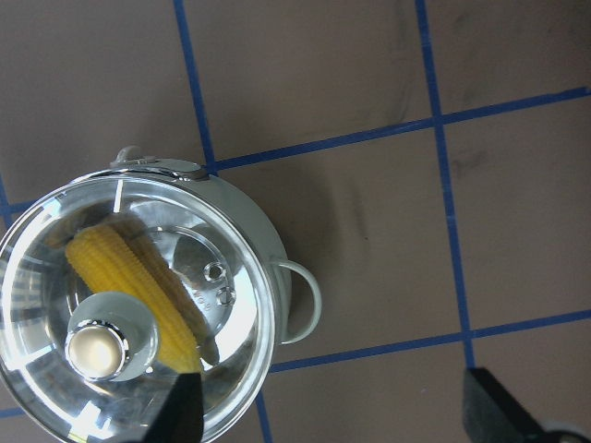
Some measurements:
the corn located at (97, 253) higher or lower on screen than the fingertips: higher
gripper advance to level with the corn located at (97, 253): 21.9 centimeters
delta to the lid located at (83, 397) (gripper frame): 19.6 centimeters to the left, 11.1 centimeters down and 19.7 centimeters forward
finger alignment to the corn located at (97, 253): 19.0 centimeters to the left and 1.0 centimeters up
